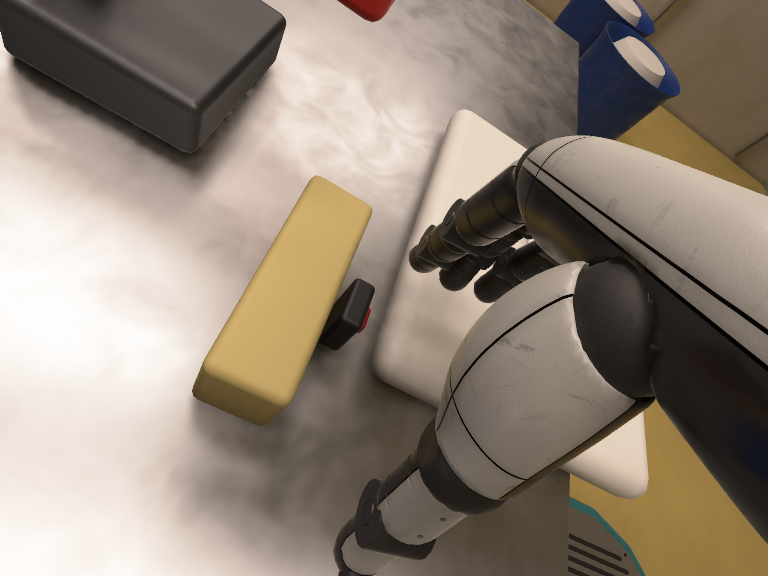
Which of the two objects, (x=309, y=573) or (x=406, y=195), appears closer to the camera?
(x=309, y=573)

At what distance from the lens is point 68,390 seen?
0.789 feet

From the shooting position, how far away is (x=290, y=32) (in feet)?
1.528

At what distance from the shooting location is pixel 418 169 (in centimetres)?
45.9

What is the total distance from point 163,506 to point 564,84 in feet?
2.557

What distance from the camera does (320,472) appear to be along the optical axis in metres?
0.280

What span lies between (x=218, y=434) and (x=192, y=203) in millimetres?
165

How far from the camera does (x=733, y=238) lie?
0.260 ft

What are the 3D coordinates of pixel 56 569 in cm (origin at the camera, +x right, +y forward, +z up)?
(-15.2, 20.8, -13.1)

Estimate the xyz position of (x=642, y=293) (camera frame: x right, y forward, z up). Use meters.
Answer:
(0.053, 0.091, -0.001)

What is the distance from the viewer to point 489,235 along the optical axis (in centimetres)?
20.2

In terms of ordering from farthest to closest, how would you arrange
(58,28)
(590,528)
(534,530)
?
(590,528)
(534,530)
(58,28)

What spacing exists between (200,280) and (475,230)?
19.3 centimetres

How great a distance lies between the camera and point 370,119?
1.511ft

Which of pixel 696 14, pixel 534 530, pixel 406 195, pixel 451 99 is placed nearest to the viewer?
pixel 534 530

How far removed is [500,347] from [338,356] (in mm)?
227

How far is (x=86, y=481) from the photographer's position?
227 mm

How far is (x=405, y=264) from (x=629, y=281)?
27.0 cm

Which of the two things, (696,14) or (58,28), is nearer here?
(58,28)

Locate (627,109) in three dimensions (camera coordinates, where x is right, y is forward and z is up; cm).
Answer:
(110.1, 201.8, 80.7)

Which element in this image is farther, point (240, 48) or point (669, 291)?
point (240, 48)

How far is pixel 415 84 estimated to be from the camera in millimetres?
528

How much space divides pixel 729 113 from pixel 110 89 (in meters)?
4.299
